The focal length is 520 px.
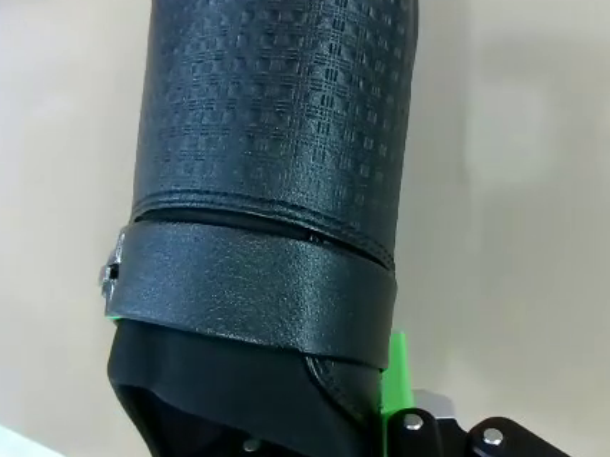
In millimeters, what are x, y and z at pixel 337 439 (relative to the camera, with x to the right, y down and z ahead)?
(5, 41, 94)

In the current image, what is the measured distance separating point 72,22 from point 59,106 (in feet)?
0.161

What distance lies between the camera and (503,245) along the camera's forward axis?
0.210m

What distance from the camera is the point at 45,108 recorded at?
0.279 metres

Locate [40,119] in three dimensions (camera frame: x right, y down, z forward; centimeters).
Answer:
(-16.2, -6.4, 28.2)

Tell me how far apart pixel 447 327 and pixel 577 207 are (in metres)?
0.080

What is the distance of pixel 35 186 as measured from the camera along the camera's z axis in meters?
0.296

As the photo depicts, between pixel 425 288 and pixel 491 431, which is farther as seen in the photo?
pixel 425 288

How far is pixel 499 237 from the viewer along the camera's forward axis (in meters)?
0.210

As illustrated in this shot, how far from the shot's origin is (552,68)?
18.6 cm

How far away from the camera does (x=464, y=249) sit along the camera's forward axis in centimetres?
21.7

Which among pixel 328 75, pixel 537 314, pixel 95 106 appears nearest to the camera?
pixel 328 75

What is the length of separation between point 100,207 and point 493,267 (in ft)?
0.690

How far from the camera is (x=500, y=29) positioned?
18.9 centimetres

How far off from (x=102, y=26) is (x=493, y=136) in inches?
8.21

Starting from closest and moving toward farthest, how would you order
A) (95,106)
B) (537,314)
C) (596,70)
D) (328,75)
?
(328,75) → (596,70) → (537,314) → (95,106)

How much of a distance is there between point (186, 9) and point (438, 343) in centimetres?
18.6

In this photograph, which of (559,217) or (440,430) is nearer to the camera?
(440,430)

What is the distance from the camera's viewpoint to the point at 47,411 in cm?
35.1

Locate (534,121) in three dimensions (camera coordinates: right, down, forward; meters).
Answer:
(0.093, -0.044, 0.193)

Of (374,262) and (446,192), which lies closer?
(374,262)

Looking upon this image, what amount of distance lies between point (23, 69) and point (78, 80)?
52mm

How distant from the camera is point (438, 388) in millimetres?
236
